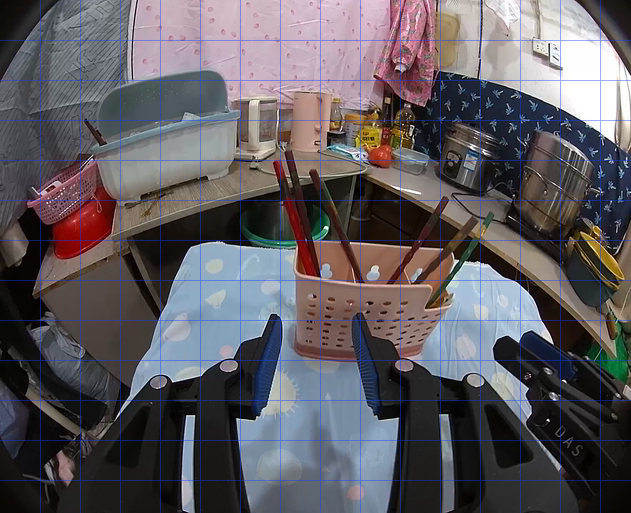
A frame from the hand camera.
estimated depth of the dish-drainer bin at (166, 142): 447 mm
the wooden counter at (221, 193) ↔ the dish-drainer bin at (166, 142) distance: 196 mm
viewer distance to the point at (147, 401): 52 mm
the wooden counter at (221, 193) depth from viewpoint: 545 mm
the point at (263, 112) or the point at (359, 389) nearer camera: the point at (359, 389)
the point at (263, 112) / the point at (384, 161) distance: 494 mm
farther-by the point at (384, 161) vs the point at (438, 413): 831 mm
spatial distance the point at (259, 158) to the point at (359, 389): 714 mm
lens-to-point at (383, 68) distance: 862 mm
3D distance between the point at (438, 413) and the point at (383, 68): 1271 mm
